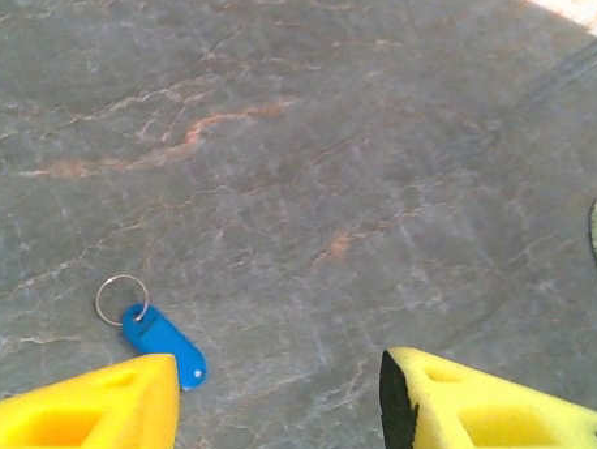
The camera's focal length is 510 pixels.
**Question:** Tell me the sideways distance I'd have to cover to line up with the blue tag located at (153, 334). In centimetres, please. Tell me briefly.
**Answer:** It's 5.8 cm to the left.

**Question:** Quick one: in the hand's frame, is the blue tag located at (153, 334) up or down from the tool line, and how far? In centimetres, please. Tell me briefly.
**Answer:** Go 9.3 cm down.

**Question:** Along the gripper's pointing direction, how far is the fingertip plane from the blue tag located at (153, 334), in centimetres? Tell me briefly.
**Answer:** Looks like 11.3 cm.

